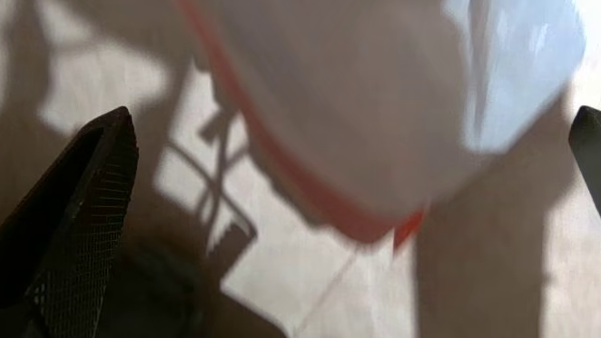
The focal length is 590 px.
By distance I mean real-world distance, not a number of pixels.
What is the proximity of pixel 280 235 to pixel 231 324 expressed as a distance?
0.300 ft

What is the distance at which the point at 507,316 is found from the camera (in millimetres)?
441

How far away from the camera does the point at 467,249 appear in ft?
1.392

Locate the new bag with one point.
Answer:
[365, 26]

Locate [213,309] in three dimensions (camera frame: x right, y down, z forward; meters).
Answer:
(-0.069, 0.111, 0.466)

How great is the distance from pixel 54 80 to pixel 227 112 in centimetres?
12.4

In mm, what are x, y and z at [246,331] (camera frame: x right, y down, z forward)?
(-43, 129, 471)

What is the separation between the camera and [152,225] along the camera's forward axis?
0.445 metres

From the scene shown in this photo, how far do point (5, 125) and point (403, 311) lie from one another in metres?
0.327

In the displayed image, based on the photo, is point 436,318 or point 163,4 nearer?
point 163,4

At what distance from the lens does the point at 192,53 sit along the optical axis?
1.299 feet

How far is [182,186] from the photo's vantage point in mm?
430

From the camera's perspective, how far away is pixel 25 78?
412 mm

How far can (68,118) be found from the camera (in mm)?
420

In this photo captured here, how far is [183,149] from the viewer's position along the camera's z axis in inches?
16.51

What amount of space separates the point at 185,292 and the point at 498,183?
0.737ft
